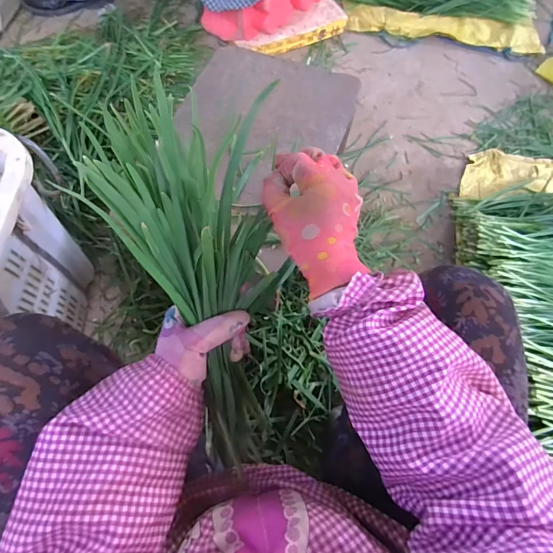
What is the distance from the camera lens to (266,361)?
0.666 m

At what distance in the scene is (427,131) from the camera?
0.916 meters

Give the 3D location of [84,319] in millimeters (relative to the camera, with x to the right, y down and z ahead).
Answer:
(-364, 75, 697)

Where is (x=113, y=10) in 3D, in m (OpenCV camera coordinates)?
(-0.448, -0.726, 0.919)

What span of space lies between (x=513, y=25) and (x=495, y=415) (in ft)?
4.017

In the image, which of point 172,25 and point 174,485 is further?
point 172,25

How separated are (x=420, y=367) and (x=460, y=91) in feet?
3.090

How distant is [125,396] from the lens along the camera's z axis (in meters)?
0.319

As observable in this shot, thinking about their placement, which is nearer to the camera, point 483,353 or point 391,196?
point 483,353

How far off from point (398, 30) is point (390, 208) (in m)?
0.579

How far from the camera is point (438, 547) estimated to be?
0.303 m

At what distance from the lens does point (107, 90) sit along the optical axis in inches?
32.25

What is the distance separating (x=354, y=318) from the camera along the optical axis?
0.313 metres

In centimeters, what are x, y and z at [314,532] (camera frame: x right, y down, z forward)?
(2.6, 18.5, 30.1)

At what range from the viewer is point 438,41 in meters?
1.016

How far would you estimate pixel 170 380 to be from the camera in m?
0.326

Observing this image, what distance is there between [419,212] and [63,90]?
0.862 metres

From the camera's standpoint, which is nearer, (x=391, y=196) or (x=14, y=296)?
(x=14, y=296)

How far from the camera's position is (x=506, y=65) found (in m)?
0.999

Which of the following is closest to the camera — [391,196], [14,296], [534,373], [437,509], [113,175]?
[113,175]

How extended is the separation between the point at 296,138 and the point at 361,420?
0.456m

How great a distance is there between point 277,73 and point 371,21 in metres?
0.564

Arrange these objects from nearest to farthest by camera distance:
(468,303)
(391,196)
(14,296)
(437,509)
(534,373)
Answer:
(437,509)
(468,303)
(14,296)
(534,373)
(391,196)
